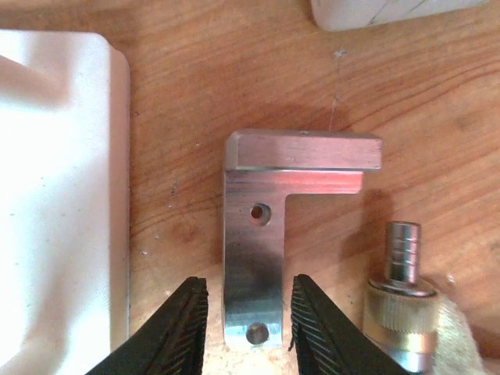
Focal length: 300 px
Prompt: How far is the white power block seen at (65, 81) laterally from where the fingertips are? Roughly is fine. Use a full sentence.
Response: The side-to-side move that centers the gripper on the white power block seen at (65, 81) is 0.06 m to the left.

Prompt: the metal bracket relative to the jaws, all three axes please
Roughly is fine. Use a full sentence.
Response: The arm brings its fingertips to the metal bracket by translating the gripper 0.01 m to the right, 0.04 m up and 0.01 m forward.

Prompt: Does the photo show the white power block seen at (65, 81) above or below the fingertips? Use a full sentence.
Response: The white power block seen at (65, 81) appears above the fingertips in the photo.

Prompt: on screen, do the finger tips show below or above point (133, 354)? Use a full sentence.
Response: The finger tips appear above point (133, 354) in the picture.

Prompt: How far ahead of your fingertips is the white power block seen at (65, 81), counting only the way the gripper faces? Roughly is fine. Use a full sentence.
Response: The along-axis distance from the fingertips to the white power block seen at (65, 81) works out to 0.02 m.

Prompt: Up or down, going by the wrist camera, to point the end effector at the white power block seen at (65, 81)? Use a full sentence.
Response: Seen from the hand camera, aiming at the white power block seen at (65, 81) calls for a shift up.

